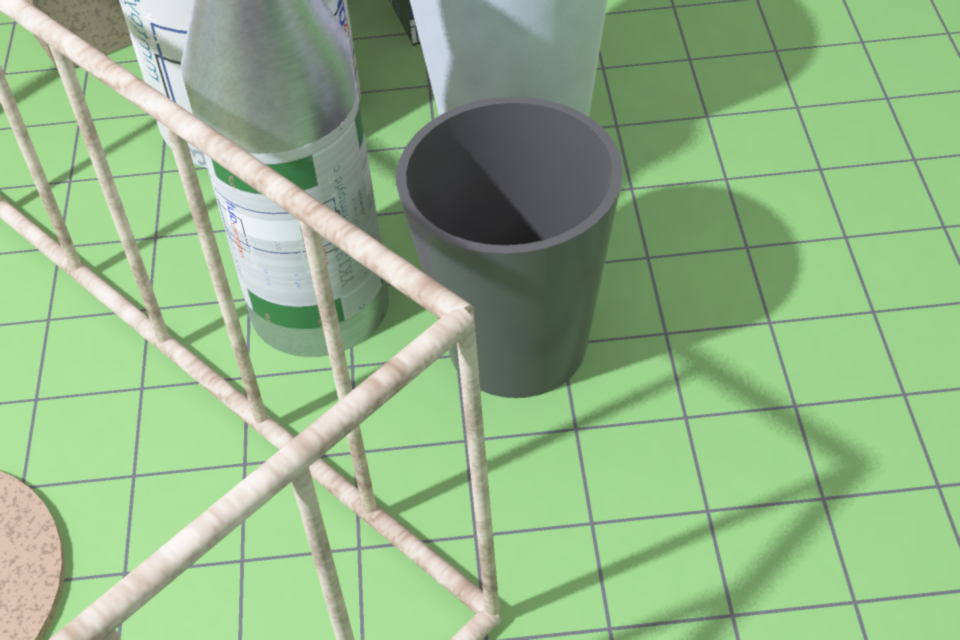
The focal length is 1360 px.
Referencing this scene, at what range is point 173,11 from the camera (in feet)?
1.517

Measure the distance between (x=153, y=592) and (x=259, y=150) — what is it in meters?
0.171

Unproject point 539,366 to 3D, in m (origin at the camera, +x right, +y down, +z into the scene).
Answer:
(0.019, 0.015, 0.433)

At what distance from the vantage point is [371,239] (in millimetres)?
305

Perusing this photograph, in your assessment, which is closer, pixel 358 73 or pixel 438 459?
pixel 438 459

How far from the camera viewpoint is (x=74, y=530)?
423mm

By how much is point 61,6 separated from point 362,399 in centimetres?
34.4

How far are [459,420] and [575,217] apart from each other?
7.6cm

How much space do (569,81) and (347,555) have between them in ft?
0.598

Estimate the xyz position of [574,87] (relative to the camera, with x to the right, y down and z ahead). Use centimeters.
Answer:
(3.3, -8.2, 48.0)

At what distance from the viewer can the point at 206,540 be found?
0.257 metres

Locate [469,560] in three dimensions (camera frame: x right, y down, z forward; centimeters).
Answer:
(-0.3, 7.3, 40.9)

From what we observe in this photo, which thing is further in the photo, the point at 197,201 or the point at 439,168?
the point at 439,168

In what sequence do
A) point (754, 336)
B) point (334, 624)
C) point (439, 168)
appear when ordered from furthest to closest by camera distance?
point (754, 336)
point (439, 168)
point (334, 624)

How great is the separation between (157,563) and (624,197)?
0.958 ft

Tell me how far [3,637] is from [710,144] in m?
0.306

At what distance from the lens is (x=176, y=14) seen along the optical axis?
0.463 meters

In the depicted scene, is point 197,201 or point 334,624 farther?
point 197,201

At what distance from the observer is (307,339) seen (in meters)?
0.457

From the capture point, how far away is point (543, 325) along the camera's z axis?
1.356ft

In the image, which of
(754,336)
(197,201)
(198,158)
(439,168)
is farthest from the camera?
(198,158)

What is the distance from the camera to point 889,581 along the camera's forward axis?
0.397 m

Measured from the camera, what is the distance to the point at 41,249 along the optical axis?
49.7cm
